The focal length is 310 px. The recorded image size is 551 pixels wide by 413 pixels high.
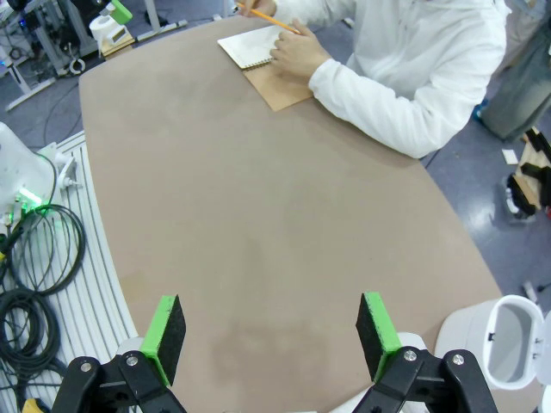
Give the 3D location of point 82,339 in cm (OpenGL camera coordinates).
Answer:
(-41.3, -26.9, -54.1)

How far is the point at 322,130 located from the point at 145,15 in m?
2.606

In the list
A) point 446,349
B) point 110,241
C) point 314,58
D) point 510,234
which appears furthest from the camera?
point 510,234

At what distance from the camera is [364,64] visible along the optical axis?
2.281 ft

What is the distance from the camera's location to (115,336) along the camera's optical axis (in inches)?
21.58

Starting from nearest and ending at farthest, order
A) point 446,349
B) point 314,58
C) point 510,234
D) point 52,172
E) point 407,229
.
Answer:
point 446,349 < point 407,229 < point 314,58 < point 52,172 < point 510,234

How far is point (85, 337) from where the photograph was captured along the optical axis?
543 millimetres

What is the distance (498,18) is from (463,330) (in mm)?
558

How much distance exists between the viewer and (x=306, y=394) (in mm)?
408

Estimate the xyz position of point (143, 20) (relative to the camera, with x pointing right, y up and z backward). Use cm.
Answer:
(-115.2, 168.9, -218.8)

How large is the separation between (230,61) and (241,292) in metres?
0.517

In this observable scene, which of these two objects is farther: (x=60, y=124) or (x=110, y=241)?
(x=60, y=124)

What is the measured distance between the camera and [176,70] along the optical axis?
64.8 centimetres

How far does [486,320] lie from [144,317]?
0.497 metres

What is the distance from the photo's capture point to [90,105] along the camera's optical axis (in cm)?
60.5

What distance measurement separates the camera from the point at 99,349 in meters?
0.535

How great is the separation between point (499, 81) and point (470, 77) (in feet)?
8.001

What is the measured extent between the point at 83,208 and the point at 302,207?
0.529m

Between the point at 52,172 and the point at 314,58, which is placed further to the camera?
the point at 52,172

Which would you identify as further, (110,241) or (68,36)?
(68,36)

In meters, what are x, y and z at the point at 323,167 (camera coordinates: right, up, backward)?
(0.087, 0.084, -0.558)

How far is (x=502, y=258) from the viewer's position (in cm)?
146.6

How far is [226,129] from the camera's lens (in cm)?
58.3
